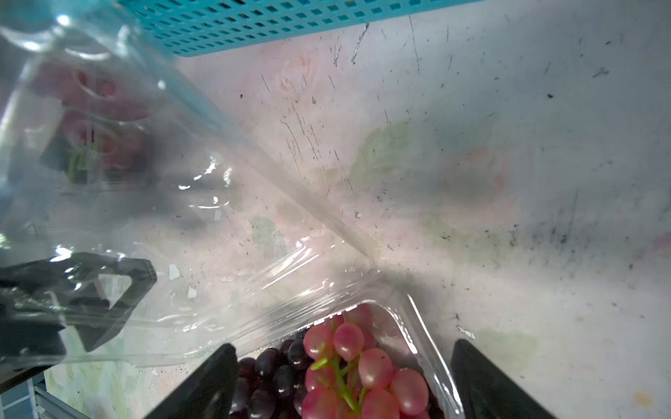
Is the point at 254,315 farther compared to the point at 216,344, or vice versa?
the point at 216,344

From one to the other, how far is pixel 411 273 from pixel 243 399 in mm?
142

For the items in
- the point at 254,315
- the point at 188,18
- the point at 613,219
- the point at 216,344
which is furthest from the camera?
the point at 216,344

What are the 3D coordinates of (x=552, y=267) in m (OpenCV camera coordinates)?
(0.120, 0.027, 0.131)

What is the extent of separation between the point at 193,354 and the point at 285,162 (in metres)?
0.235

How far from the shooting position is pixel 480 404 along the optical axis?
7.5cm

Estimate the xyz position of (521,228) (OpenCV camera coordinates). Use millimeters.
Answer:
(106, 7, 135)

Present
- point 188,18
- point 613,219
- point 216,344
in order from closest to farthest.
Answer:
point 613,219
point 188,18
point 216,344

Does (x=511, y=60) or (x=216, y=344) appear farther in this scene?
(x=216, y=344)

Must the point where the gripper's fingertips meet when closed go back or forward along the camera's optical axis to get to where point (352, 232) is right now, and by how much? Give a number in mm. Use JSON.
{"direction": "forward", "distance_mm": 83}

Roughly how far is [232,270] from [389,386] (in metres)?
0.172

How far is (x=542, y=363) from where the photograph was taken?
0.136m

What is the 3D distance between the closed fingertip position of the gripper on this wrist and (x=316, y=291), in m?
0.102

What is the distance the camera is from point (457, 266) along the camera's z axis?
5.92 inches

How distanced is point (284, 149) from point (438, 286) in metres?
0.152

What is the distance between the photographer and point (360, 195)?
173 mm

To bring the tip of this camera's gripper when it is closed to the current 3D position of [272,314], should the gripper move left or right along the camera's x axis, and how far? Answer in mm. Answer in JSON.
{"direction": "left", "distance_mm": 60}

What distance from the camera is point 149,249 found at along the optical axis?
11.35 inches

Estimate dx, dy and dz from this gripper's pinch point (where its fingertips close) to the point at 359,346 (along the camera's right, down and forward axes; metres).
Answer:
(0.013, 0.022, 0.045)

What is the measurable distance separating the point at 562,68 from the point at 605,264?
98 millimetres

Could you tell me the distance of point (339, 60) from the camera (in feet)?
0.563

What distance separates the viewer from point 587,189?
0.402ft

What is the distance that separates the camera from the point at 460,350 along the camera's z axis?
86 mm

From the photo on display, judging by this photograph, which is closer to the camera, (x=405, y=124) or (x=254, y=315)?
(x=405, y=124)

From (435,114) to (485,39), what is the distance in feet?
0.144

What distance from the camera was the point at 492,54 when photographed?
134mm

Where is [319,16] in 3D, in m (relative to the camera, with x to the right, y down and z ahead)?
(-0.011, -0.123, 0.156)
